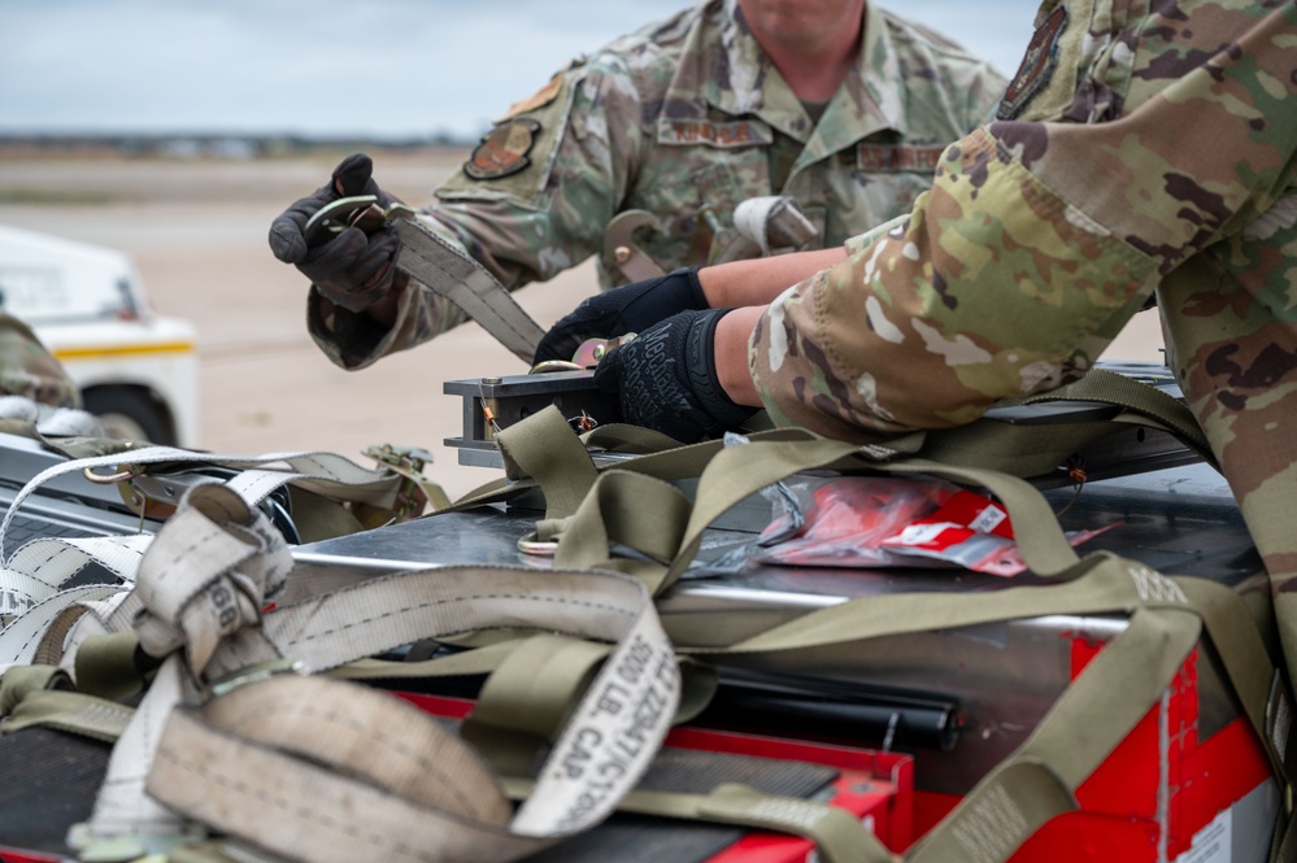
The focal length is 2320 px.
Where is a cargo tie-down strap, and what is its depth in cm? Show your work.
Position in the image: (468, 287)
Edges: (396, 226), (535, 345)
Size in the image = √((535 − 396)² + (345 − 226)²) = 183 px
Actual size ≈ 21.5 cm
Distance = focal length × actual size / size in the image = 2320 × 21.5 / 183 = 272.6 cm
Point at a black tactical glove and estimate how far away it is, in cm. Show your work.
Position in the image: (623, 312)
Edges: (536, 347), (697, 282)
Size in the image = √((697 − 536)² + (347 − 282)²) = 174 px
Actual size ≈ 19.2 cm
Distance = focal length × actual size / size in the image = 2320 × 19.2 / 174 = 256.0 cm
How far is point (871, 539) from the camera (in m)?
2.037
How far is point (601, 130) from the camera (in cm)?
325.5
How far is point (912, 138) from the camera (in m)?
3.389
